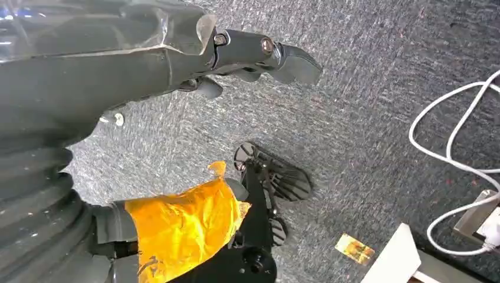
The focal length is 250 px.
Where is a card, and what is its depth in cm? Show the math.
Location: (354, 249)
Opposite edges: (339, 240), (369, 258)
Apparent size = √((369 - 339)² + (258 - 240)²) = 35 px
Physical size ≈ 8.5 cm
Distance = focal length × physical size / apparent size = 250 × 8.5 / 35 = 60.7 cm
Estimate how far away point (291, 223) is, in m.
0.718
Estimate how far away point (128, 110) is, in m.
0.903
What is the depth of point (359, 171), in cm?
61.2
